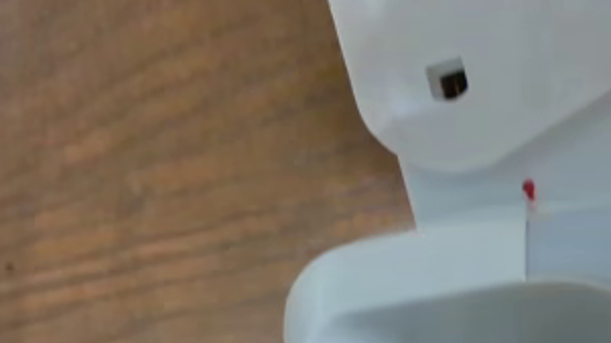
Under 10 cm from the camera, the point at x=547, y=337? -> yes
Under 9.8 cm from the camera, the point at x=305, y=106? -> no
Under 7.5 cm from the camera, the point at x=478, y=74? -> no
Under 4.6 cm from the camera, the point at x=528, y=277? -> no
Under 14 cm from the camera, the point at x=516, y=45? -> yes
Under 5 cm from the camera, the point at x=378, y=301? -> no
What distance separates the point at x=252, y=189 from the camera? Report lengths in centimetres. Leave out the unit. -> 15.7
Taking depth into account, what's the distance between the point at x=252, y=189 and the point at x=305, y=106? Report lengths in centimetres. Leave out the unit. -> 2.4
